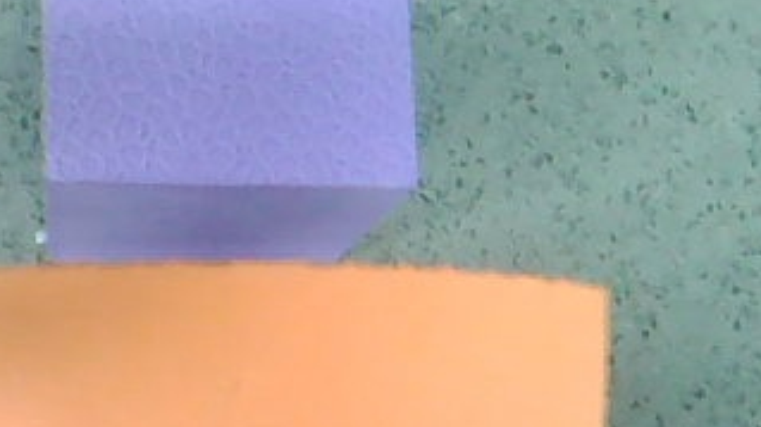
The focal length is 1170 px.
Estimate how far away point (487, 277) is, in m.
0.097
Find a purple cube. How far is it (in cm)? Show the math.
Position in the image: (232, 75)
Edge pixels: (46, 41), (409, 35)
Apparent span = √((409 − 46)² + (41 − 35)²) = 363 px
True span ≈ 5.9 cm
Depth = focal length × true span / apparent span = 1170 × 5.9 / 363 = 19.0 cm
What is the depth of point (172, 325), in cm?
9.4
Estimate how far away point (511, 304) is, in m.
0.097
